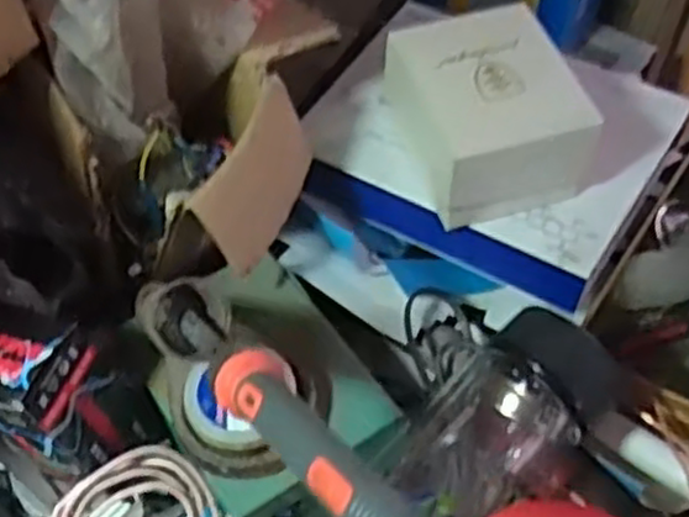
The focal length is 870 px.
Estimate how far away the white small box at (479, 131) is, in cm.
51.3
